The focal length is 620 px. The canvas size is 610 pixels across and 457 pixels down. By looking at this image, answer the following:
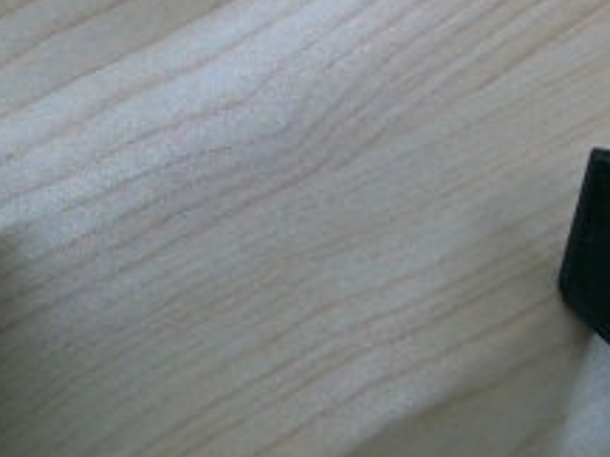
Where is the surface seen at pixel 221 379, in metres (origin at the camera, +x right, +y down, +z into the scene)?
(-0.013, 0.023, 0.096)

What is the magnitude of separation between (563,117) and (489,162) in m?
0.018

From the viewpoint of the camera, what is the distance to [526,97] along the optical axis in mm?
121

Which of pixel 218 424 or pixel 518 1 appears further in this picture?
pixel 518 1

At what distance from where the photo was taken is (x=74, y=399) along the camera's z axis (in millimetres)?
91

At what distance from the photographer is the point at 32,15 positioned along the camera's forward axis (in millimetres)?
110

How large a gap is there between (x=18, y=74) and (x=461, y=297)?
8.8 cm

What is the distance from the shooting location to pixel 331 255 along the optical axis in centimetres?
10.5

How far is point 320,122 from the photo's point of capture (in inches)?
4.42

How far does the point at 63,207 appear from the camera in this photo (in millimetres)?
100

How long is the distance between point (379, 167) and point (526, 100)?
1.28 inches

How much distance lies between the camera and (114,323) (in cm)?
9.6

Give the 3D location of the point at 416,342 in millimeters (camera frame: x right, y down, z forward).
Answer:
(17, 18, 103)

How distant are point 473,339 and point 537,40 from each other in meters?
0.062

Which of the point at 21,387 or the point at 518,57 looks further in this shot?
the point at 518,57

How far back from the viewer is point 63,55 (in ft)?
0.355

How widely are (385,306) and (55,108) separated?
6.7 cm

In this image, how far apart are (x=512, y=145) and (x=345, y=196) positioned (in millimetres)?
33

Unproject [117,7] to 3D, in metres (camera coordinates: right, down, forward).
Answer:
(-0.036, -0.043, 0.113)

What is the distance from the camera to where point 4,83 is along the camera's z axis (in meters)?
0.105

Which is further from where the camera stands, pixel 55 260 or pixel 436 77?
pixel 436 77
